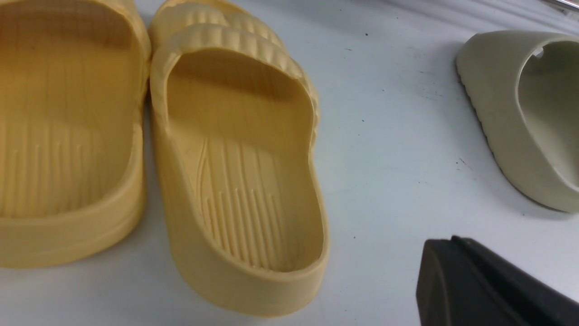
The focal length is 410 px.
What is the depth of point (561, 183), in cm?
30.8
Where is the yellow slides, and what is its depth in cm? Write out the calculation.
Pixel: (235, 163)
Edge pixels: (156, 163), (313, 151)
Span in pixels = √((313 − 156)² + (163 − 151)²) = 157 px
Physical span ≈ 8.9 cm
Distance = focal length × physical span / span in pixels = 410 × 8.9 / 157 = 23.2 cm
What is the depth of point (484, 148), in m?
0.358
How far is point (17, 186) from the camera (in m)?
0.189
